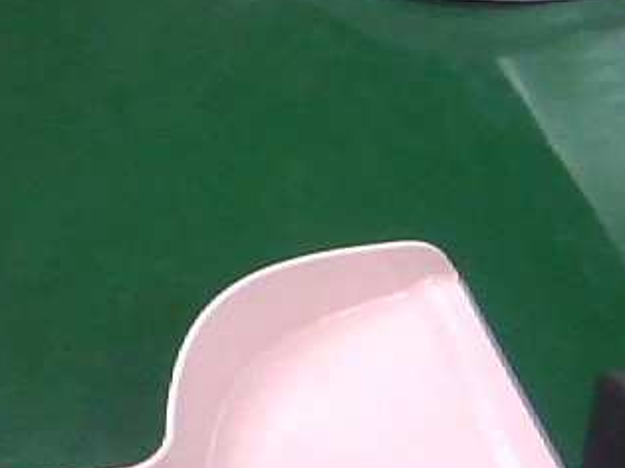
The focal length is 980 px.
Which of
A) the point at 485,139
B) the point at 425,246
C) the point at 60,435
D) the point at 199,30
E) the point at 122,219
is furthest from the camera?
the point at 199,30

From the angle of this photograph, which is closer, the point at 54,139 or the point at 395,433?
the point at 395,433

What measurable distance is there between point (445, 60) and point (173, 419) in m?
0.33

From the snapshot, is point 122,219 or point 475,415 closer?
point 475,415

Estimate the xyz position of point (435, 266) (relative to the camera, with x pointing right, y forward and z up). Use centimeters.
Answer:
(5.9, 47.8, -1.6)

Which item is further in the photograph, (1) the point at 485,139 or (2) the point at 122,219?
(1) the point at 485,139

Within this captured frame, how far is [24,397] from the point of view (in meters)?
0.44

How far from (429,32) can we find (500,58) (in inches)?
1.91

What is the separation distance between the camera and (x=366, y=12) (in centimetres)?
63.1

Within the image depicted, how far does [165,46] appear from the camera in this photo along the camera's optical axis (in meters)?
0.60

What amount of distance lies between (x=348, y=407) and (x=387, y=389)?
0.02 metres

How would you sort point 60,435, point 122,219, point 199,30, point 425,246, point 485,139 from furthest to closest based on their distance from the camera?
point 199,30 > point 485,139 > point 122,219 > point 425,246 > point 60,435

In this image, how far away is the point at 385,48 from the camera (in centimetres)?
60.9

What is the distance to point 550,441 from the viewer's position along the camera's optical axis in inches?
17.20

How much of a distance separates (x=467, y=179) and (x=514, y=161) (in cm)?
3.1

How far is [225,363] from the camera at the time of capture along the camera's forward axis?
16.84 inches

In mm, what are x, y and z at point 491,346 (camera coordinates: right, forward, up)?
(83, 462, -52)

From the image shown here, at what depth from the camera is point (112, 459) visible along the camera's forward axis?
1.377ft

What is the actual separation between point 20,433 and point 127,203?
0.459 feet

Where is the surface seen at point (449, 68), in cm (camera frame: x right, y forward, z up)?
(8.3, 59.8, 10.1)

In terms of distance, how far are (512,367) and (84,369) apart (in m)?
0.20

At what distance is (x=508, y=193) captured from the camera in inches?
20.92

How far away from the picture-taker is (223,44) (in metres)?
0.61
